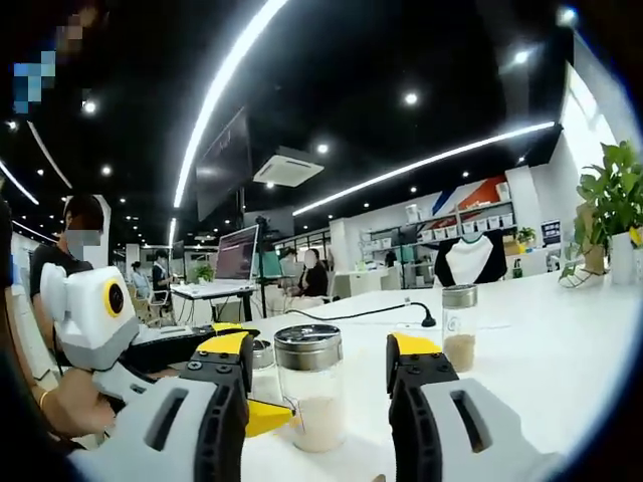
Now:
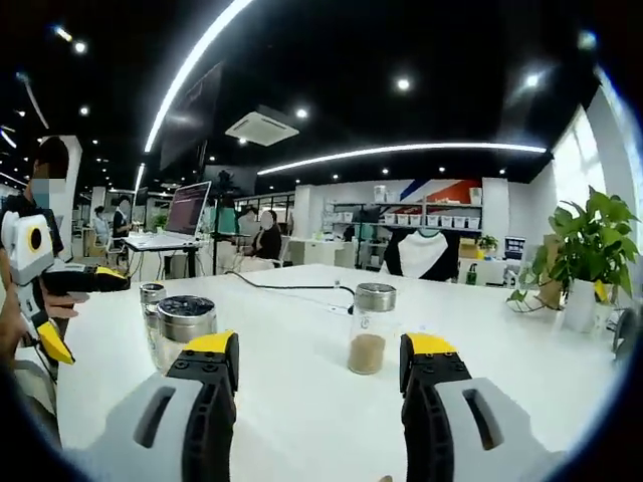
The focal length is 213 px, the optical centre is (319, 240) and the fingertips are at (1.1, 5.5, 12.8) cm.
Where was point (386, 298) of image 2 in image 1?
[471, 293]
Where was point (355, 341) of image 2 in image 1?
[446, 344]
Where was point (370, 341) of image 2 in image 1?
[461, 341]
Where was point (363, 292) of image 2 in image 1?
[448, 293]
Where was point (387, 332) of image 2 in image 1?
[475, 327]
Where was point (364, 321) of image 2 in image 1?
[450, 324]
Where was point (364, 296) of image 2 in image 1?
[450, 296]
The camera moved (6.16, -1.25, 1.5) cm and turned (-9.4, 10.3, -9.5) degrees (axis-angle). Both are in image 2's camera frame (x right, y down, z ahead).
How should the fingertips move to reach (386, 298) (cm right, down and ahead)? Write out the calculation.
In image 1: (471, 293)
Lens distortion: too large to triangulate
Depth ≈ 24.8 cm
Right of the camera ≈ 8.4 cm
Down from the camera ≈ 7.2 cm
Offset = (right, down, depth) - fingertips = (8.4, 7.2, 24.8) - (1.1, 5.5, 12.8) = (7.3, 1.7, 12.0) cm
Between the fingers? no
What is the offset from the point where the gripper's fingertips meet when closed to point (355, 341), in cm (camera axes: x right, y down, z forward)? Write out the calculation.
In image 1: (446, 344)
Lens distortion: too large to triangulate
Depth ≈ 26.4 cm
Right of the camera ≈ 4.9 cm
Down from the camera ≈ 13.8 cm
Offset = (right, down, depth) - fingertips = (4.9, 13.8, 26.4) - (1.1, 5.5, 12.8) = (3.8, 8.3, 13.6) cm
Between the fingers? no
